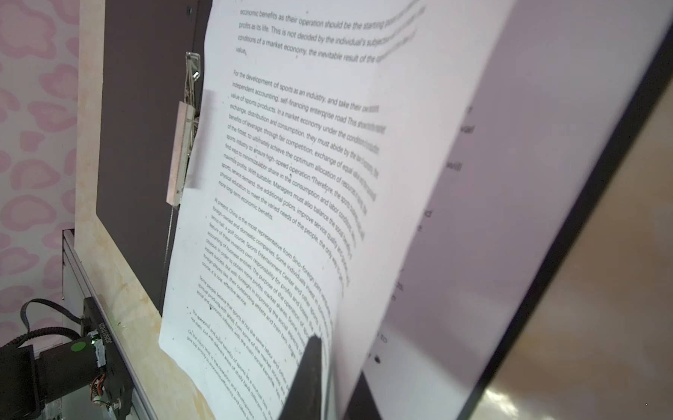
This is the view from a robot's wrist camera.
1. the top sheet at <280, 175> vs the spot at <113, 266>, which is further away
spot at <113, 266>
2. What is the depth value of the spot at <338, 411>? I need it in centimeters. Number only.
10.6
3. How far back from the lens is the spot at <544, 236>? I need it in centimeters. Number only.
8.4
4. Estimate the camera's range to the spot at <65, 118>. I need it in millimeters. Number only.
467
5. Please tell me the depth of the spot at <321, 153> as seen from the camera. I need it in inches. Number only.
5.0
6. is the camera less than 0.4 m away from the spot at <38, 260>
no
